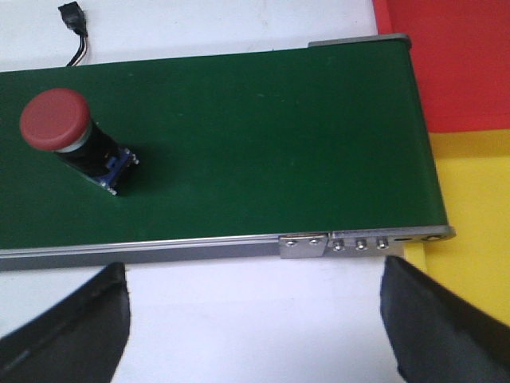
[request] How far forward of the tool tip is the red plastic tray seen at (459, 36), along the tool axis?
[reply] 12in.
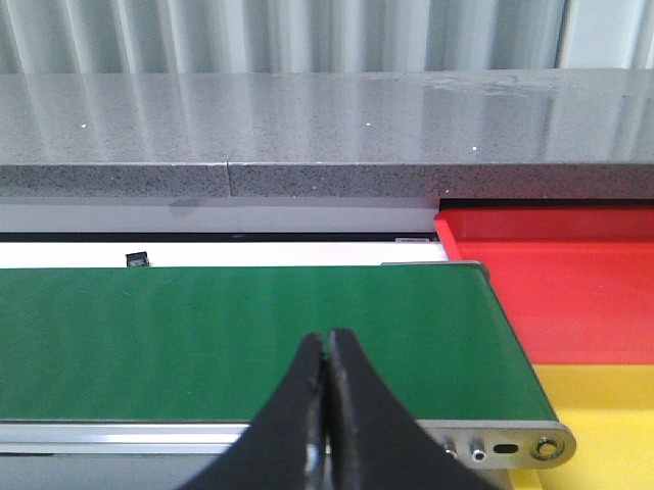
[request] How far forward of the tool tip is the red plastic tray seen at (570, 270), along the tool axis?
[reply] 14in.
